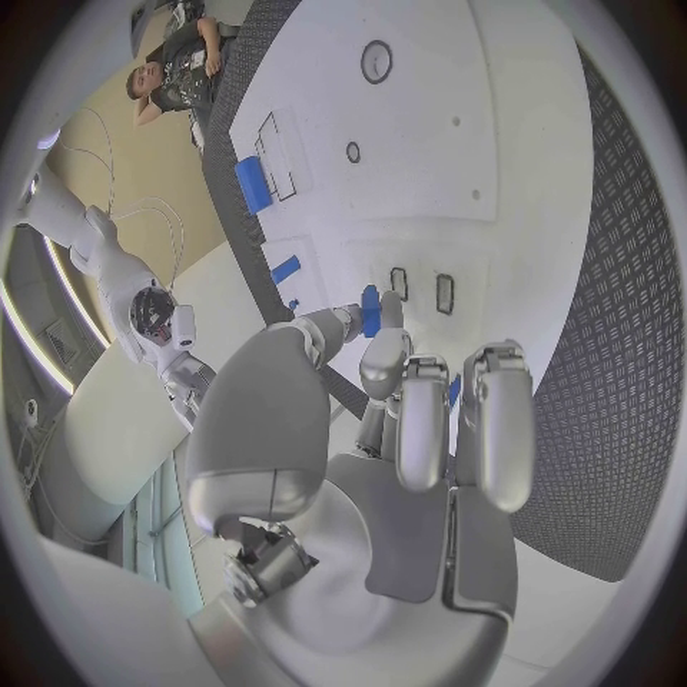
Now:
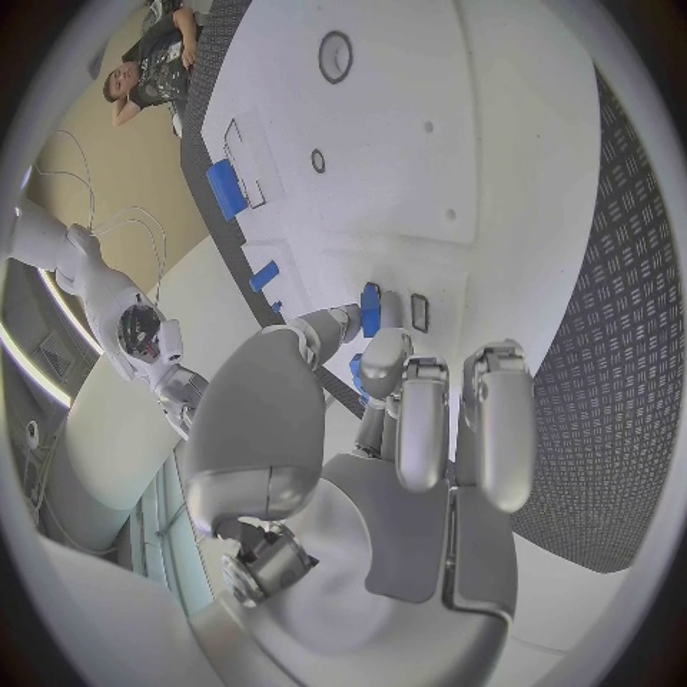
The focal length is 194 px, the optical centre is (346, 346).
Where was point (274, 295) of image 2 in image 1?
[289, 291]
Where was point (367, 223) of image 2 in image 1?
[397, 209]
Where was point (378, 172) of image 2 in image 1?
[411, 160]
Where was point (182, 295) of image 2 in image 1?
[192, 299]
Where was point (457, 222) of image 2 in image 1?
[481, 202]
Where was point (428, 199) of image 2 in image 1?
[455, 183]
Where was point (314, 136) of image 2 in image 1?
[351, 130]
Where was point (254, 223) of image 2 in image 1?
[277, 219]
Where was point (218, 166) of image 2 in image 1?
[246, 162]
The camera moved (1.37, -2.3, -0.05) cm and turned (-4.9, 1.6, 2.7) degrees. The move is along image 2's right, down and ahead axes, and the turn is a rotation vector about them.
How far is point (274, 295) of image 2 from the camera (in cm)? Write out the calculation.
Match in image 1: (289, 291)
Lens distortion: too large to triangulate
Estimated depth ≈ 28.8 cm
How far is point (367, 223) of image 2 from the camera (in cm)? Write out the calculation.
Match in image 1: (397, 209)
Lens distortion: too large to triangulate
Estimated depth ≈ 10.3 cm
